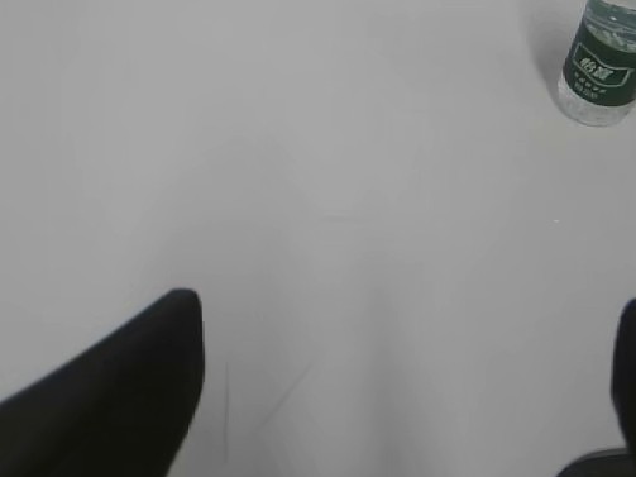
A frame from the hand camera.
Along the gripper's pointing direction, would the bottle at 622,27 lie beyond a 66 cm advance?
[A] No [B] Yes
A
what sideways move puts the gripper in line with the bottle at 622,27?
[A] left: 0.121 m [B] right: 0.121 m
B
